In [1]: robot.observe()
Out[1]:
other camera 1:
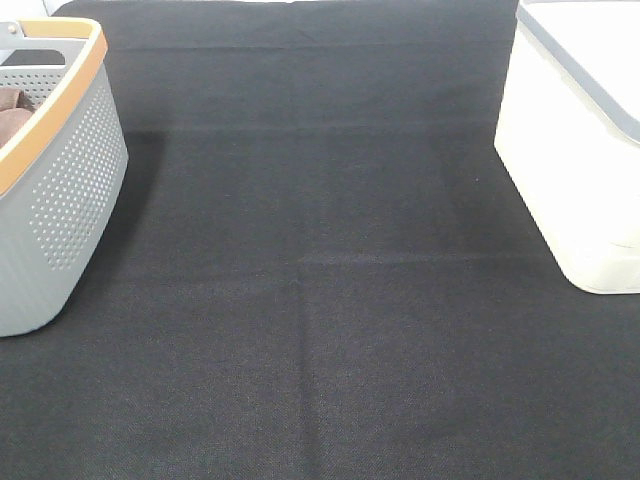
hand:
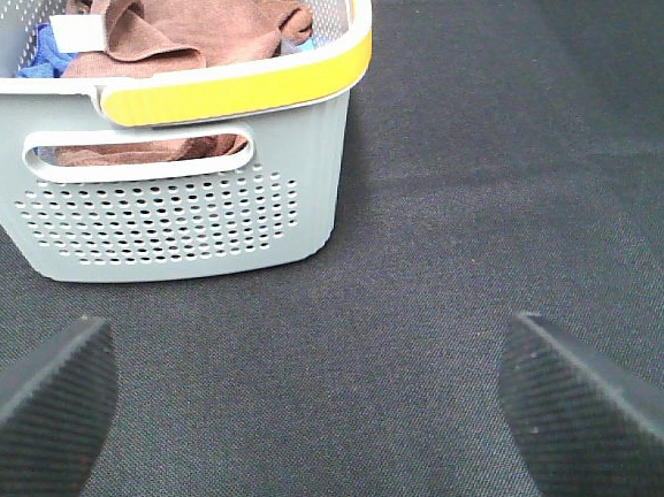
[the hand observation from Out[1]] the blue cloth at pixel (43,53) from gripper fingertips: 0.446m.
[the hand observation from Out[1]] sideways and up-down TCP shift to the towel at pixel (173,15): Left: 0.112m / up: 0.052m.
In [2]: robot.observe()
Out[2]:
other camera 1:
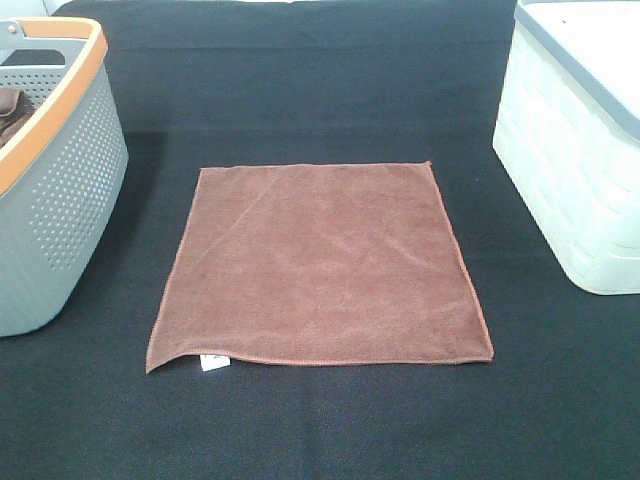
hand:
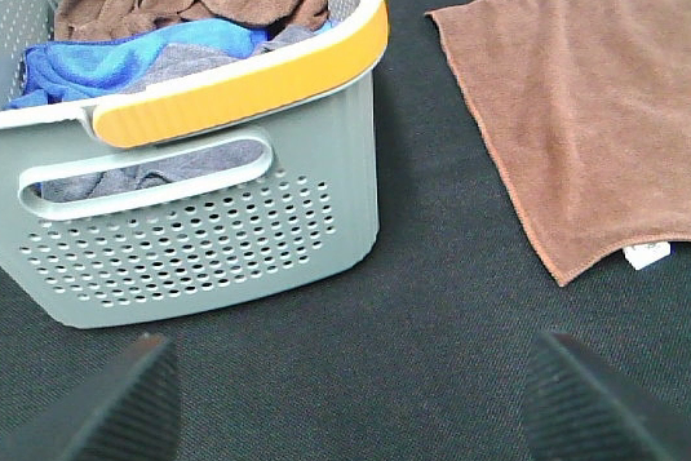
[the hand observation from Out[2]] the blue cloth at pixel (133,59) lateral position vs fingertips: Left: 0.155m.
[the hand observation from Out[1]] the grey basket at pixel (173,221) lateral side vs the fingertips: Left.
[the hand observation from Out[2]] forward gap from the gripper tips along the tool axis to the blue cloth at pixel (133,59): 0.385m.
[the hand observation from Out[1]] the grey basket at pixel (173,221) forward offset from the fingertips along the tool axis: 0.230m.
